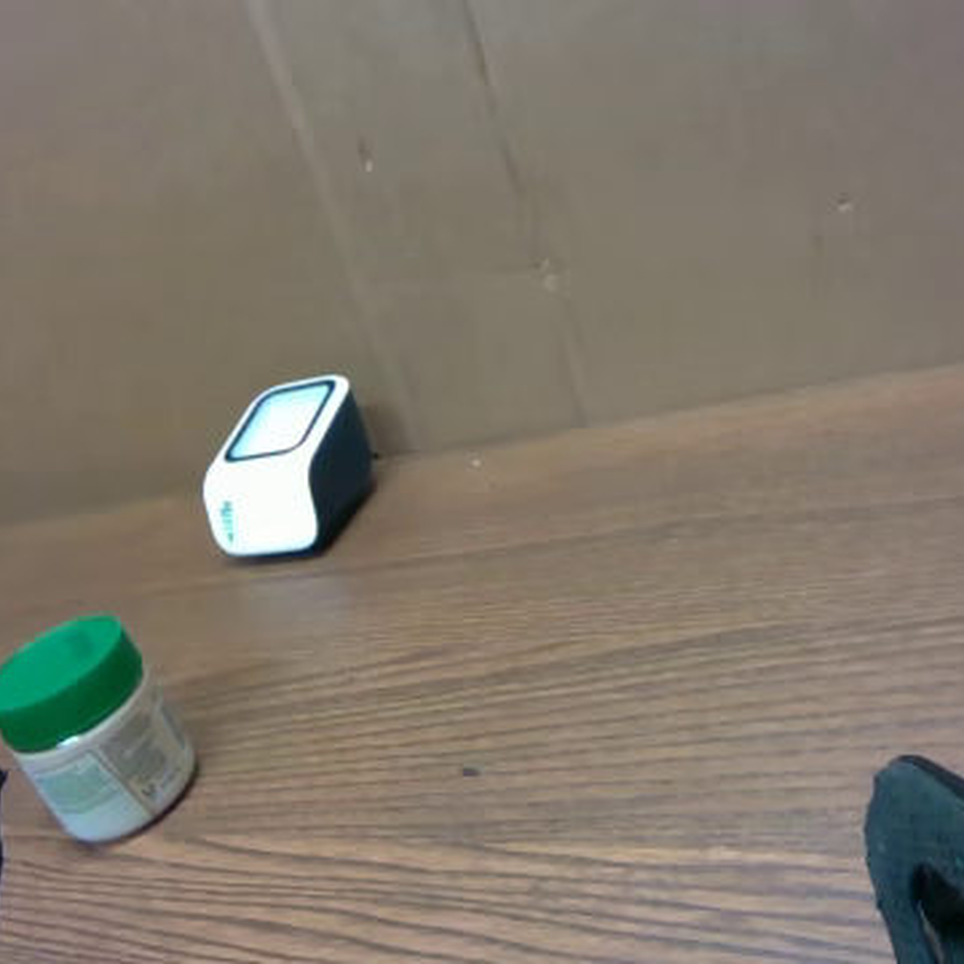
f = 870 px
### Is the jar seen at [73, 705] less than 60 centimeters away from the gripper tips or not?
Yes.

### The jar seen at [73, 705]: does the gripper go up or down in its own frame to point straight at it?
Down.

